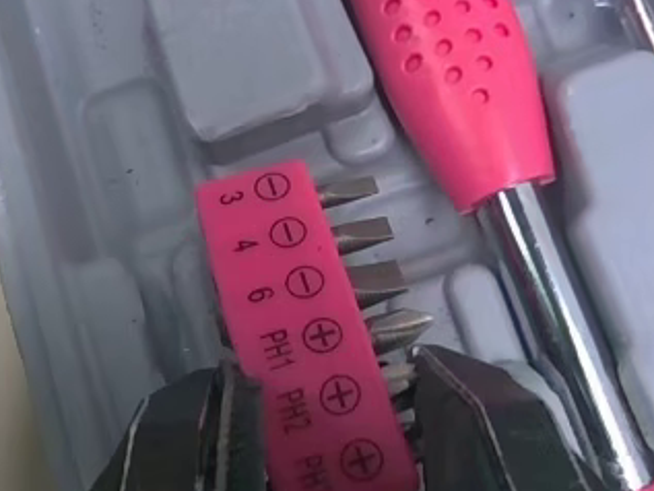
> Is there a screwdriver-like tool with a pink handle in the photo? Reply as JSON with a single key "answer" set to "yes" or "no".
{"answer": "yes"}
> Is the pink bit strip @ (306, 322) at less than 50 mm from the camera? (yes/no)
no
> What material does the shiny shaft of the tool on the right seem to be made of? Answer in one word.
metal
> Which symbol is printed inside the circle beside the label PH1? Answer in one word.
plus
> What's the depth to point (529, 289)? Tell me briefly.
I'd estimate 117 mm.
